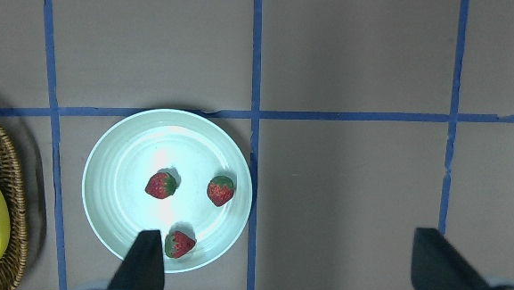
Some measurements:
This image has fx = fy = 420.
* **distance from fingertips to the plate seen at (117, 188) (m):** 0.386
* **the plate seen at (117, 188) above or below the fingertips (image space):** above
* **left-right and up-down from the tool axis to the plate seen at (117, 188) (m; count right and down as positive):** -0.186, 0.087
